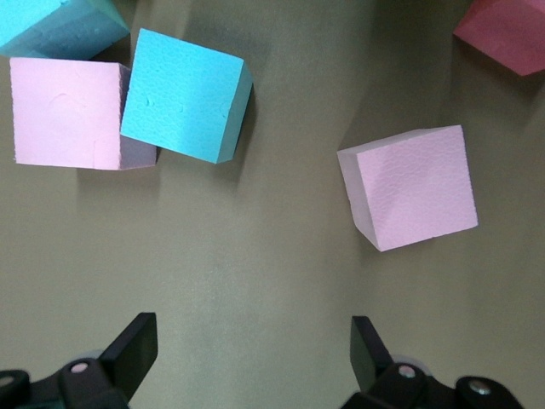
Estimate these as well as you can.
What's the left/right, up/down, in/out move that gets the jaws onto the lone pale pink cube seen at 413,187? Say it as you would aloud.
eighty-nine millimetres right, seventy-two millimetres up, twenty-nine millimetres forward
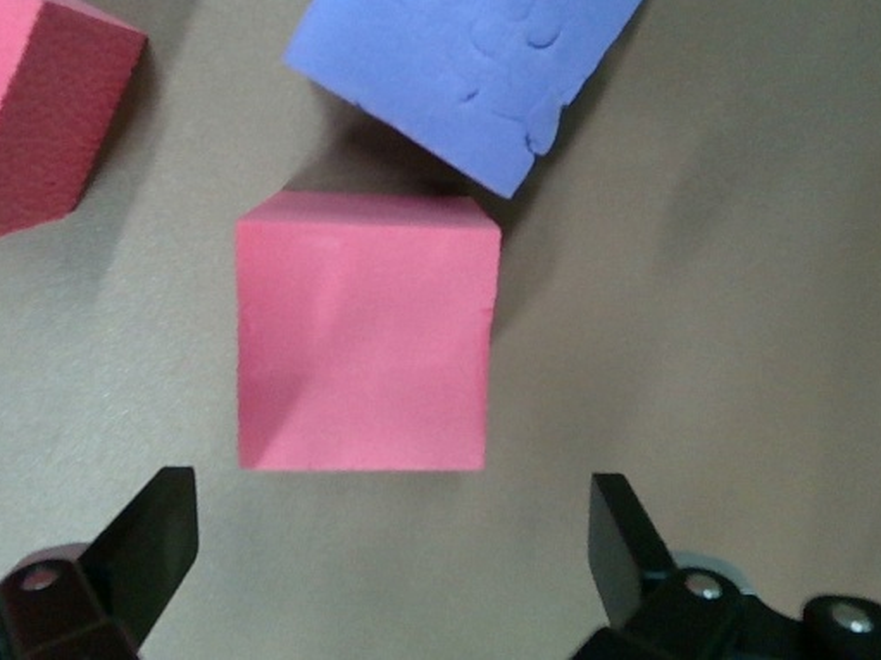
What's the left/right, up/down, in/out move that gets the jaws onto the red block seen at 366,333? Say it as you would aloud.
six millimetres left, forty-five millimetres up, seven millimetres back
